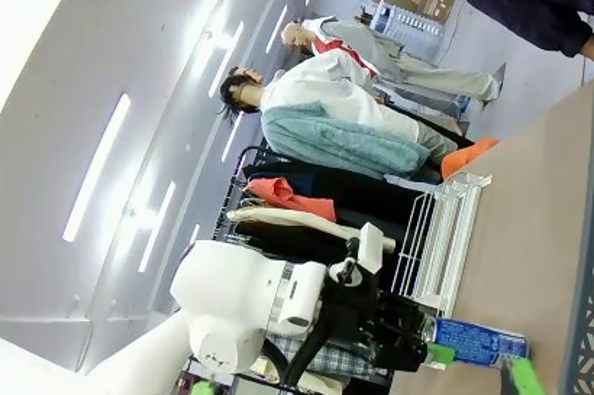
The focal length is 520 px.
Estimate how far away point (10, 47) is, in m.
1.923
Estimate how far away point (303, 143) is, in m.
2.213
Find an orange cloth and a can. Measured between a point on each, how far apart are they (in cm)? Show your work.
Orange cloth: pixel (277, 191), depth ~ 196.3 cm
Can: pixel (454, 342), depth ~ 61.8 cm
Gap across the image ~ 51.3 cm
Depth gap = 196.3 - 61.8 = 134.5 cm
Straight-line distance = sqrt(gap across the image**2 + depth gap**2) = sqrt(51.3**2 + 134.5**2) = 144.0 cm
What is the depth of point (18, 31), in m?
1.938
